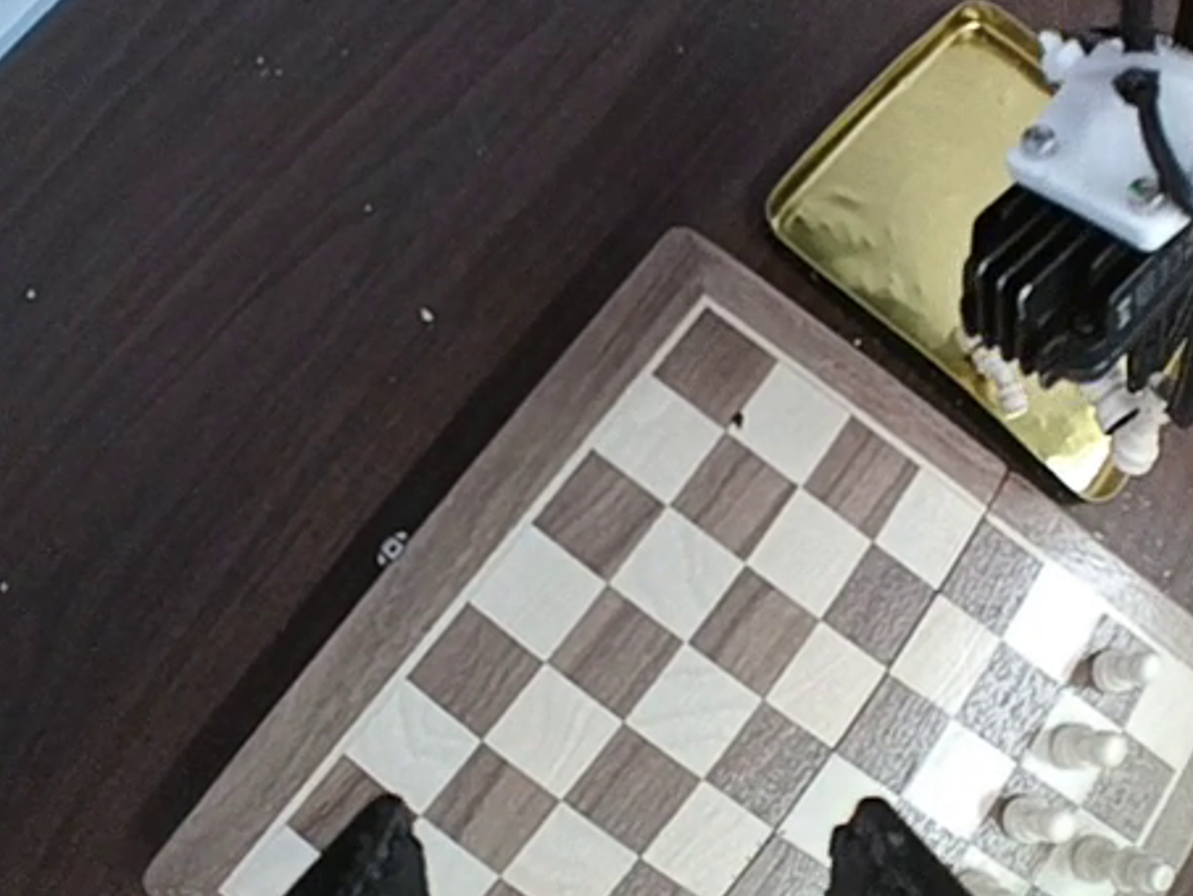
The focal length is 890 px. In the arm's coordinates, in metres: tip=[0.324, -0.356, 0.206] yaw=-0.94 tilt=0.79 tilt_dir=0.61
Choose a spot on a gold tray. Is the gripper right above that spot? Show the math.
Gold tray: pixel (878, 201)
Going straight down, the gripper lands at: (615, 763)
Offset right in the picture ≈ 0.104 m
Offset up in the picture ≈ 0.207 m
Picture right, in the arm's axes = (cos(yaw), sin(yaw)) = (cos(-0.94), sin(-0.94)) = (0.590, -0.808)
Picture up, in the arm's axes = (-sin(yaw), cos(yaw)) = (0.808, 0.590)
Move = offset right · picture right + offset up · picture up = 0.104 · (0.590, -0.808) + 0.207 · (0.808, 0.590) = (0.229, 0.038) m
Target = tip + move = (0.324, -0.356) + (0.229, 0.038) = (0.553, -0.318) m
Length of the move = √(0.229² + 0.038²) = 0.232 m
Lined up (within 0.02 m)? 0.232 ≥ 0.02, so no
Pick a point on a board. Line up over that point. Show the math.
Board: pixel (733, 596)
Going straight down, the gripper lands at: (615, 763)
Offset right in the picture ≈ 0.036 m
Offset up in the picture ≈ 0.051 m
Picture right, in the arm's axes = (cos(yaw), sin(yaw)) = (cos(-0.94), sin(-0.94)) = (0.590, -0.808)
Picture up, in the arm's axes = (-sin(yaw), cos(yaw)) = (0.808, 0.590)
Move = offset right · picture right + offset up · picture up = 0.036 · (0.590, -0.808) + 0.051 · (0.808, 0.590) = (0.062, 0.001) m
Target = tip + move = (0.324, -0.356) + (0.062, 0.001) = (0.386, -0.355) m
Length of the move = √(0.062² + 0.001²) = 0.062 m
Already lined up (within 0.02 m)? 0.062 ≥ 0.02, so no
